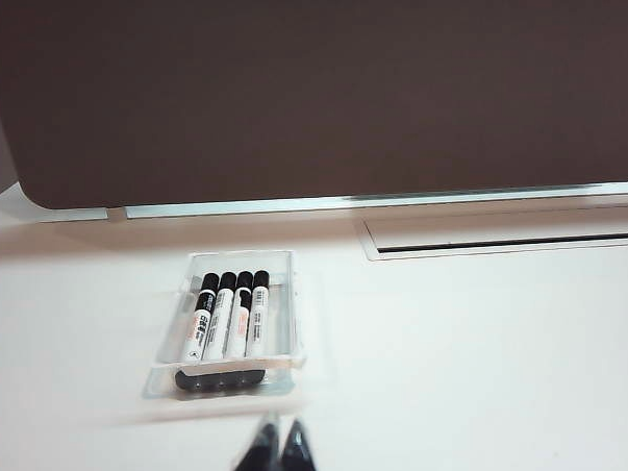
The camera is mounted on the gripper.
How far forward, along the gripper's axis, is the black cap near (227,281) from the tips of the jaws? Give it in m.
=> For the fingertips to be even with the black cap near (227,281), the arm must advance 0.303 meters.
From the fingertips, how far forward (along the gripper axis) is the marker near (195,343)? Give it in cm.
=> The remaining forward travel before the fingers are even with the marker near (195,343) is 21.4 centimeters.
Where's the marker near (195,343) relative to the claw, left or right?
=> With the gripper as reference, the marker near (195,343) sits to the left.
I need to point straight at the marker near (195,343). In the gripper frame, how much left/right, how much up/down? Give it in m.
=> The in-plane displacement from the gripper axis to the marker near (195,343) amounts to 0.093 meters to the left and 0.155 meters down.
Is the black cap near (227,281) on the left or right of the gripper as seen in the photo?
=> For alignment with the black cap near (227,281), the direction of travel is left.
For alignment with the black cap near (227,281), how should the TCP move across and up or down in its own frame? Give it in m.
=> In the end effector's frame, pointing the fingers straight at the black cap near (227,281) calls for a shift of 0.086 meters to the left and 0.157 meters down.
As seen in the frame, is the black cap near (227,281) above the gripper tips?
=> Yes.
